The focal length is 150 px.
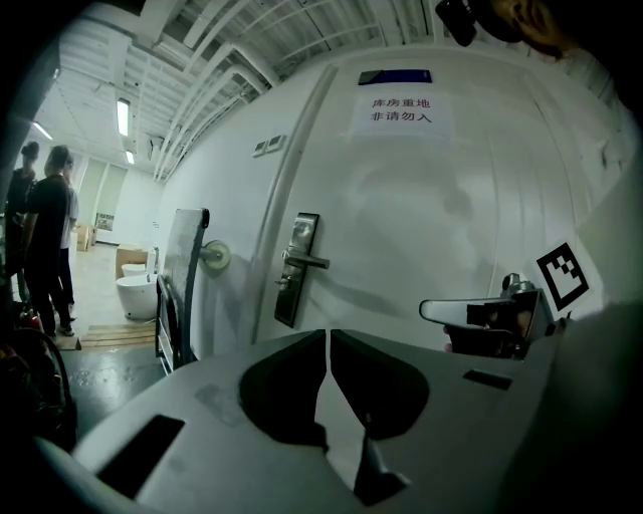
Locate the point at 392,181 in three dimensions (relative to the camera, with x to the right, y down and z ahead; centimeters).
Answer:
(16.4, -18.4, 32.8)

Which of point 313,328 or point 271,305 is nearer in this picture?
point 313,328

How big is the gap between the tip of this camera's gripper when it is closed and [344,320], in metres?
0.259

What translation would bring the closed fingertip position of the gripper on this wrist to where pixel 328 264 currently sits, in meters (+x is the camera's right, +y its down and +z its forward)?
(0.000, -0.037, 0.210)

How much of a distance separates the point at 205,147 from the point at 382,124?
6.275 ft

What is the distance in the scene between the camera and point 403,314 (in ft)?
0.955

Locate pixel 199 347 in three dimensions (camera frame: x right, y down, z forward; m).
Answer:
(-0.847, 0.618, 0.762)

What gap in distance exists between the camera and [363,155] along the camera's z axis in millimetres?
366

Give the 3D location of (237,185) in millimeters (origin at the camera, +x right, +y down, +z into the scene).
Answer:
(-447, -370, 677)

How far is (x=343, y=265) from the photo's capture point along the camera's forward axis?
1.191ft

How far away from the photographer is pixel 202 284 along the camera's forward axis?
753 mm

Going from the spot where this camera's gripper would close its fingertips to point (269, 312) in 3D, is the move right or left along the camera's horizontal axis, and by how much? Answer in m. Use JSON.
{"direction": "left", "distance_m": 0.182}

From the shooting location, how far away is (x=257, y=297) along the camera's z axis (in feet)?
1.596

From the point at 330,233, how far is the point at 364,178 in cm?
17.1

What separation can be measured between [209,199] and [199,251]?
616 mm

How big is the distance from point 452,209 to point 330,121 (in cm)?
48.1

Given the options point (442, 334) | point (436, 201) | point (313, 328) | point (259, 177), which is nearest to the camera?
point (442, 334)

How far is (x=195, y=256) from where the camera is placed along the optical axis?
1.462 feet

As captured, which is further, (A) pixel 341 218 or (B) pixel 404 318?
(A) pixel 341 218

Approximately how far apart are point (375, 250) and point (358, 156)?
0.270 metres

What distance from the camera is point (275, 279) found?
448mm

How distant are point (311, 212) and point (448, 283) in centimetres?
37.7

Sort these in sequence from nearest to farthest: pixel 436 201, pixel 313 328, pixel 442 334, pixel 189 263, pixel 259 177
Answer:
pixel 442 334
pixel 436 201
pixel 313 328
pixel 189 263
pixel 259 177

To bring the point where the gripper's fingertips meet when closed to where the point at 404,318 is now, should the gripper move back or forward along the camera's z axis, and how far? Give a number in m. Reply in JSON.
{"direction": "forward", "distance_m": 0.179}

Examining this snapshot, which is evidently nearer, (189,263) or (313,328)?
(313,328)

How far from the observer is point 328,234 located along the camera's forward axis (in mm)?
390

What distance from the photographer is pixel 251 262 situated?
51.4cm
